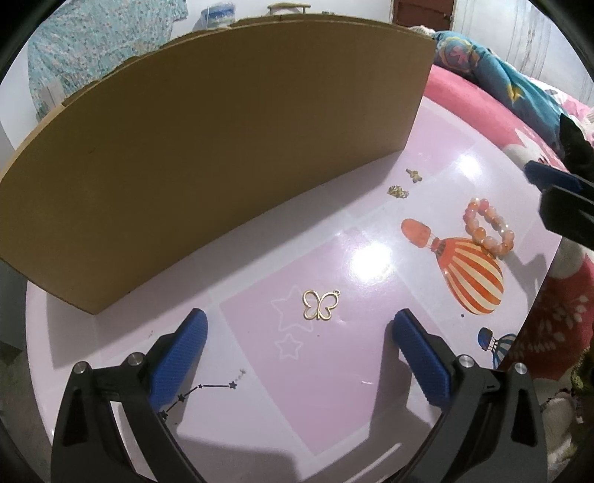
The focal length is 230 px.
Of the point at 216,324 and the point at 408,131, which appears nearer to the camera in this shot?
the point at 216,324

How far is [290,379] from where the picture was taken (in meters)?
0.100

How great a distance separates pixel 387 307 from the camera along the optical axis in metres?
0.116

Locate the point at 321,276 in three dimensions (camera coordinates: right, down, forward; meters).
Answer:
(0.013, 0.014, 0.126)

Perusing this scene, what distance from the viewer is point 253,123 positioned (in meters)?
0.087

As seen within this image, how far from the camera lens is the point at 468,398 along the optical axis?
1.73 inches

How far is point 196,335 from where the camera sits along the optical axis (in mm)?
95

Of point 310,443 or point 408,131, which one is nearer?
point 310,443

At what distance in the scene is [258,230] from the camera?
141mm

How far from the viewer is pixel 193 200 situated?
0.102 m

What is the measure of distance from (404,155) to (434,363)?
0.178m

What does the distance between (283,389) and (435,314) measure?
93 mm

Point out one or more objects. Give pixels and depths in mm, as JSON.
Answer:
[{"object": "gold butterfly pendant", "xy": [321, 305], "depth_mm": 118}, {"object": "box wall", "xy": [222, 148], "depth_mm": 89}]

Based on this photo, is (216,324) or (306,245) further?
(306,245)

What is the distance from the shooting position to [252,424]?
8.8 cm

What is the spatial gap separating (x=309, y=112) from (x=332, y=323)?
10.7 centimetres

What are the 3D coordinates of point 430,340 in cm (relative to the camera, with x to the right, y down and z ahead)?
(5.4, 3.6, 7.6)

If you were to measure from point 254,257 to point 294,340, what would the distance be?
0.053 meters
